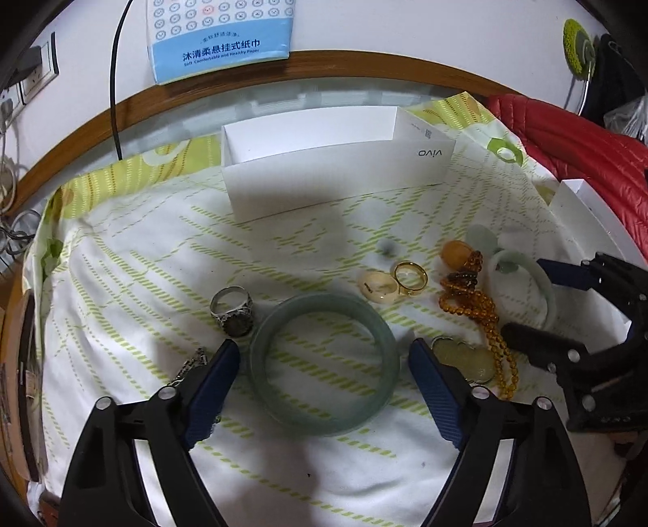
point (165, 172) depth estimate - 217 mm
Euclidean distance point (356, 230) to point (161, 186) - 201 mm
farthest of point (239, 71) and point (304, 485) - Point (239, 71)
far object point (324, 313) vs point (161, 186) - Point (161, 186)
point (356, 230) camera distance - 164 mm
